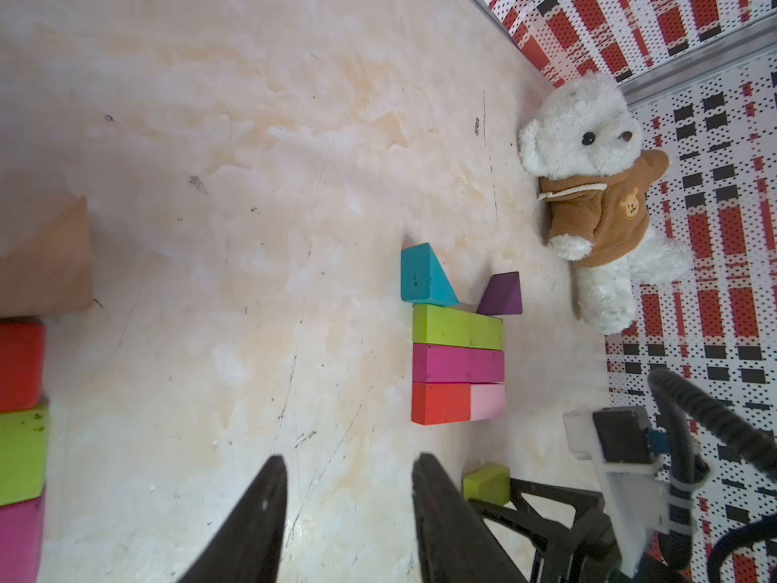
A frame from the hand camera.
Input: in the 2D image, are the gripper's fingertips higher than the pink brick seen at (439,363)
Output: No
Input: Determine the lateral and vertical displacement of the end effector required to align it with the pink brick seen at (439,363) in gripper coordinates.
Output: Right by 0.073 meters, then down by 0.083 meters
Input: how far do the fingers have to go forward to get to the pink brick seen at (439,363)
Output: Roughly 0.149 meters
